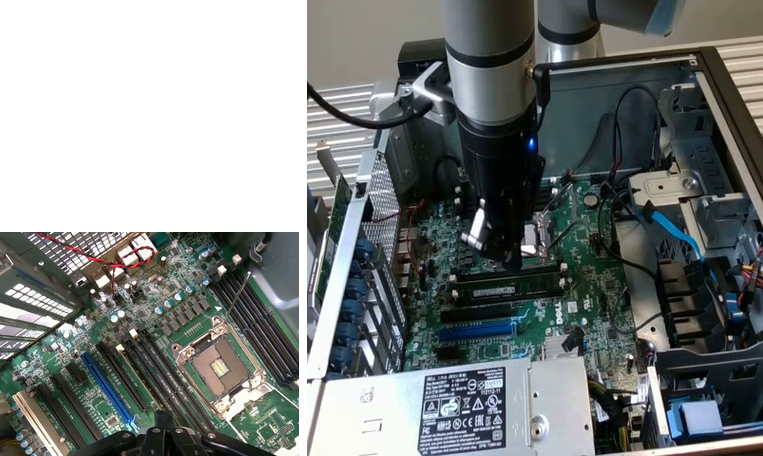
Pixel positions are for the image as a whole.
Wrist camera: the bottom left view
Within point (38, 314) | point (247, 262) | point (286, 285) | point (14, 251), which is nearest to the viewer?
point (14, 251)

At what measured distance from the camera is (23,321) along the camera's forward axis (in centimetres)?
15.9

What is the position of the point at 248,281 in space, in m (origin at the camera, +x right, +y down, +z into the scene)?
(0.115, -0.075, 0.211)

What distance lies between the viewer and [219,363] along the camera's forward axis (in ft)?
0.686

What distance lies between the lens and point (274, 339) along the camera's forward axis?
0.674 feet

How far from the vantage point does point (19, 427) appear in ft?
0.677

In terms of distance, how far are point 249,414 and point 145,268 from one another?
0.674 ft

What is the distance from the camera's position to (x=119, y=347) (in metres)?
0.188

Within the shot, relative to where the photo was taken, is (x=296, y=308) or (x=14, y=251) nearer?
(x=14, y=251)

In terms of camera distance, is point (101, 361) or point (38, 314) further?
point (101, 361)

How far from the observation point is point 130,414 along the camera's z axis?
20.0cm

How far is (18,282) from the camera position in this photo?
113 mm

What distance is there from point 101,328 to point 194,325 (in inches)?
4.20

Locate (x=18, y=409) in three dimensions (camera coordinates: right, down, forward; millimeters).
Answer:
(-145, 71, 202)

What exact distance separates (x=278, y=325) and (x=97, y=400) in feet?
0.741

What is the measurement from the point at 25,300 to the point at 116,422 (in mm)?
151

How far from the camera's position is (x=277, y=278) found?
7.46 inches

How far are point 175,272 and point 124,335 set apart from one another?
9.4 centimetres

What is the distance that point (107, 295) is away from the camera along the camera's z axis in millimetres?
210

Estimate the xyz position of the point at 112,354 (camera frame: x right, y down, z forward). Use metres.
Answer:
(-0.041, 0.010, 0.209)

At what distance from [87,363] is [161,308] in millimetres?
100

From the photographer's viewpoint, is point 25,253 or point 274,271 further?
point 274,271

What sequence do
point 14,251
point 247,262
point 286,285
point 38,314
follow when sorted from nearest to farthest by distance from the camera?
point 14,251
point 38,314
point 286,285
point 247,262
